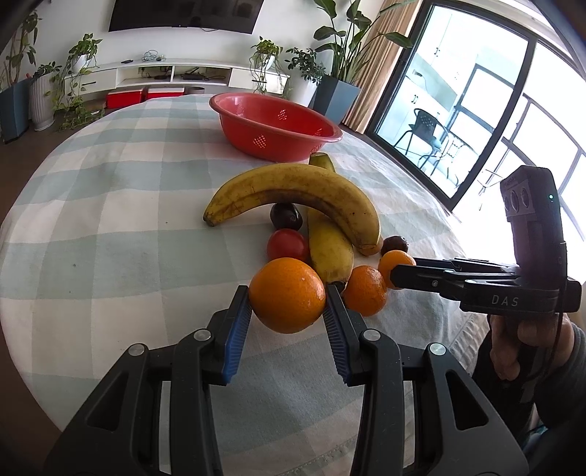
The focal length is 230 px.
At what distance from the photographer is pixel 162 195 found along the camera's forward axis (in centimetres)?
18.7

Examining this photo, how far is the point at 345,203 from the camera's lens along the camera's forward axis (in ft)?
0.531

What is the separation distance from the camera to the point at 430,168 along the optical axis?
2220mm

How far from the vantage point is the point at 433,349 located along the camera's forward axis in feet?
0.205

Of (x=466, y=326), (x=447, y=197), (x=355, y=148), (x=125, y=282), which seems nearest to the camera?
(x=125, y=282)

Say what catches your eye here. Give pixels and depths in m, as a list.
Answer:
- orange (287, 295): 0.100 m

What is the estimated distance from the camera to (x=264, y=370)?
115 millimetres

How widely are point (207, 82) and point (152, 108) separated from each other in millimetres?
1638

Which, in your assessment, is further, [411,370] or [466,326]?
[466,326]

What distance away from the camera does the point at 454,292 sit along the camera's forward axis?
11.4 cm

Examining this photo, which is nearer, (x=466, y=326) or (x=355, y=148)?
(x=466, y=326)

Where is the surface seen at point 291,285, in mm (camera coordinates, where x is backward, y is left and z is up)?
(-102, -3, -23)

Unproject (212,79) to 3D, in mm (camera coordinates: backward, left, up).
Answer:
(-1608, 658, 1396)

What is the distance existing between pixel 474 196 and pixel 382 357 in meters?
2.531

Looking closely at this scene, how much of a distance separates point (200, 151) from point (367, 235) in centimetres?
22.2

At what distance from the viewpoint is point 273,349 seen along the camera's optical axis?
127 mm

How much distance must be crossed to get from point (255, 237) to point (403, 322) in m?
0.149

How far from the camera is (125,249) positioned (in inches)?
5.42
